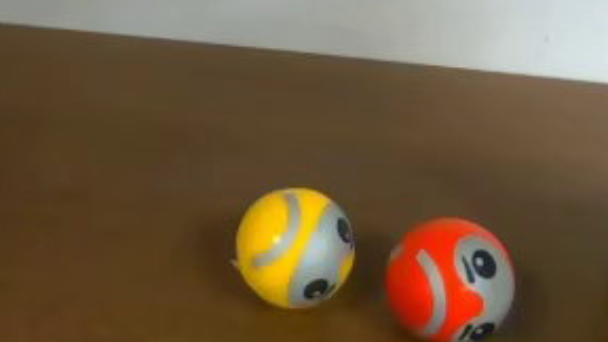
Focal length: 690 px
<question>Ignore everything else; how wide is the yellow ball in metres? Number only.</question>
<answer>0.056</answer>
<question>distance from camera to the yellow ball in metres? Number only.</question>
<answer>0.321</answer>
